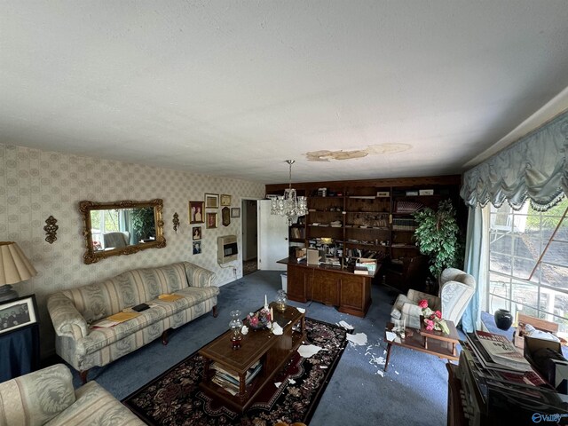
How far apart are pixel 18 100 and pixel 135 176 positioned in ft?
7.69

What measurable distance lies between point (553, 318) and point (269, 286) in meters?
4.13

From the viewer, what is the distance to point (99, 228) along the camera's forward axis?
3.09 meters

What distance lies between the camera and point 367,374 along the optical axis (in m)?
2.42

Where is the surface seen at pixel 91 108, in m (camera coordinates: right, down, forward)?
(-1.17, -0.64, 1.38)

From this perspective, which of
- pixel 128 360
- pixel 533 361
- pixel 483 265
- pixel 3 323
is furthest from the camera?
pixel 483 265

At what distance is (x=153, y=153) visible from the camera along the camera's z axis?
267 centimetres

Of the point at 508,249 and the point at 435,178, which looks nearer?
the point at 508,249

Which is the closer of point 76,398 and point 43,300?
point 76,398

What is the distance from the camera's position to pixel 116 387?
88.4 inches

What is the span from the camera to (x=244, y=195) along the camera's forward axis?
569 cm

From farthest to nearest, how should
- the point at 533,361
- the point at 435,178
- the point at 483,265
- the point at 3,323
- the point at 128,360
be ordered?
1. the point at 435,178
2. the point at 483,265
3. the point at 128,360
4. the point at 3,323
5. the point at 533,361

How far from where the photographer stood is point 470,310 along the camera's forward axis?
121 inches

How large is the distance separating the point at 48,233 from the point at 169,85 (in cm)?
278

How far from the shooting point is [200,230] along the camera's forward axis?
450 centimetres

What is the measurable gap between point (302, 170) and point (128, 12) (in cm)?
319

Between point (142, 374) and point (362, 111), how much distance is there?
323 cm

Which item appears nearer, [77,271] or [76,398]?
[76,398]

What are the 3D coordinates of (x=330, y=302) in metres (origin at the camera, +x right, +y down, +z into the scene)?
(0.80, 1.54, 3.92)

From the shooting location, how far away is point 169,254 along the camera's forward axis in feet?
13.0

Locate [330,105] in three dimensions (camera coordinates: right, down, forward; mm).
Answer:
(271, -628, 1321)

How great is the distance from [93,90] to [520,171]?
2854mm

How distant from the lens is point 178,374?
94.9 inches
